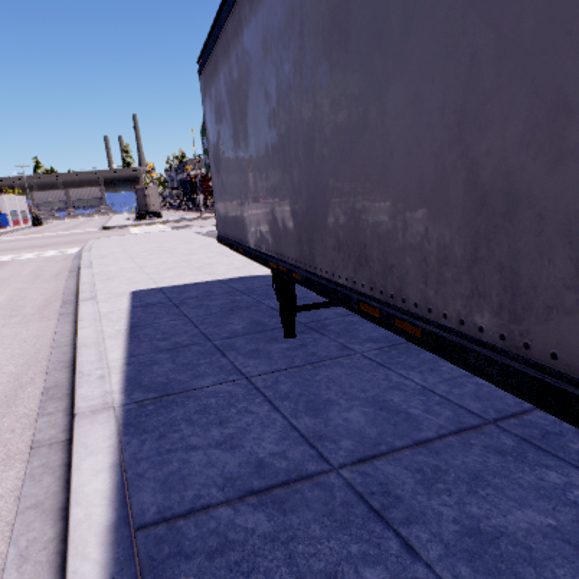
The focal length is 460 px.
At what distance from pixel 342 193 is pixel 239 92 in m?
2.92

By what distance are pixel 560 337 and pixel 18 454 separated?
406 centimetres

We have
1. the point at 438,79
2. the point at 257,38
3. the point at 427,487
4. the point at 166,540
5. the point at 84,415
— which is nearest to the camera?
the point at 438,79

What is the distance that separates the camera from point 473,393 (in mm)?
3734

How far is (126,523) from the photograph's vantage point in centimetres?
234

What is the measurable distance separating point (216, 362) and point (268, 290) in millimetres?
3645

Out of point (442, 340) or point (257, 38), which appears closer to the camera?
point (442, 340)

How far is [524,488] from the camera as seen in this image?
252cm

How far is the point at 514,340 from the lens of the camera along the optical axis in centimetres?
176

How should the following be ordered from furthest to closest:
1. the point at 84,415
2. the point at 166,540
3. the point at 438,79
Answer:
1. the point at 84,415
2. the point at 166,540
3. the point at 438,79

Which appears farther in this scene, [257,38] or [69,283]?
[69,283]

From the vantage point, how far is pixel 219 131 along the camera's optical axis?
6.90 m

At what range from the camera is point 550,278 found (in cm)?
159

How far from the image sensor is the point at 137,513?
245 centimetres

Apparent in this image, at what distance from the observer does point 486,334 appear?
191 cm

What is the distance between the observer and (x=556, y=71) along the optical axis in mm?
1530

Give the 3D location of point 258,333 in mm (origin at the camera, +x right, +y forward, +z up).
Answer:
(-401, 5805, -584)

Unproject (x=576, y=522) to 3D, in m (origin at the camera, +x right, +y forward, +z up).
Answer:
(1.43, 2.24, -1.17)

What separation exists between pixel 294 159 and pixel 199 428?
228 centimetres

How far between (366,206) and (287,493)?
174 cm

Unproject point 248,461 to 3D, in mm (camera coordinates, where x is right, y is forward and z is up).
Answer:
(-274, 2928, -1152)

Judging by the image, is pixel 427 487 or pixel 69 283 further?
pixel 69 283

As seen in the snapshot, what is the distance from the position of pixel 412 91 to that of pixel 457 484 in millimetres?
2068
